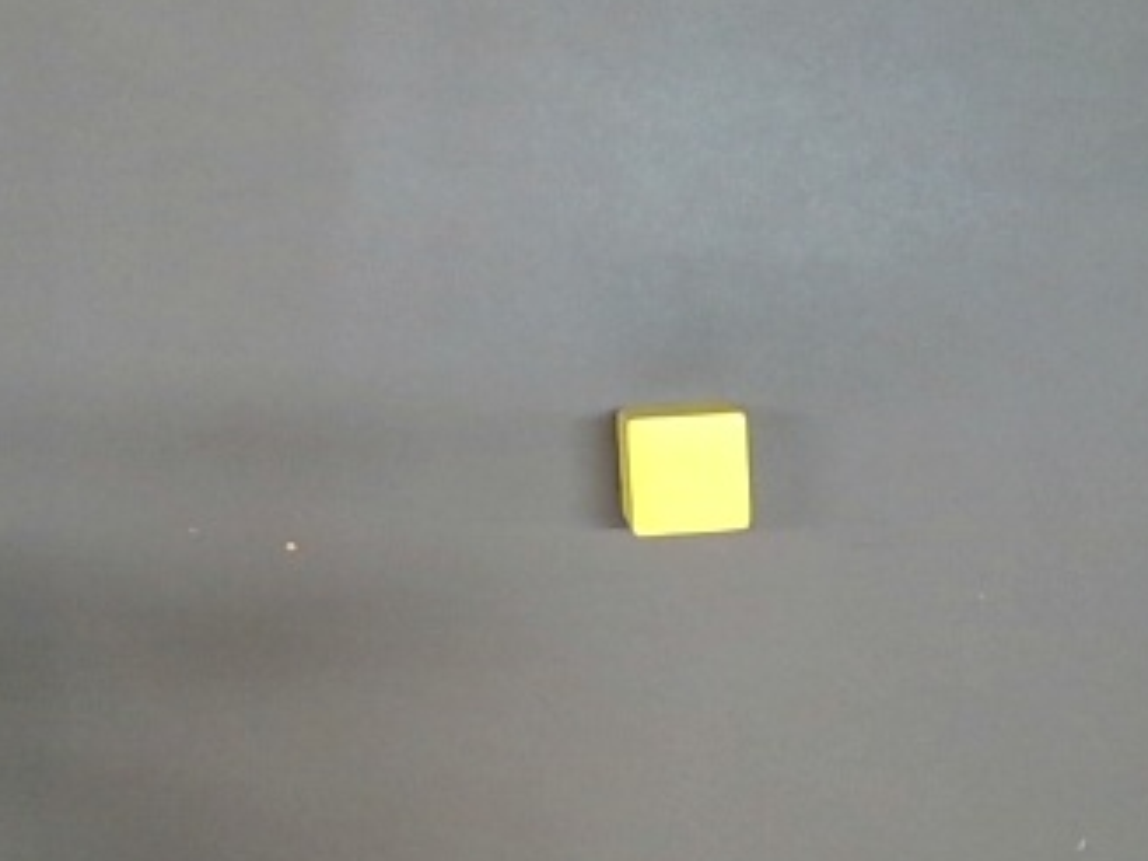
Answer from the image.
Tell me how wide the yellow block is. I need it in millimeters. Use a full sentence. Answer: The yellow block is approximately 52 millimeters in width.
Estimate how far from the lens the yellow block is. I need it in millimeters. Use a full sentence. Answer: The estimated depth of the yellow block from the camera is 559 millimeters.
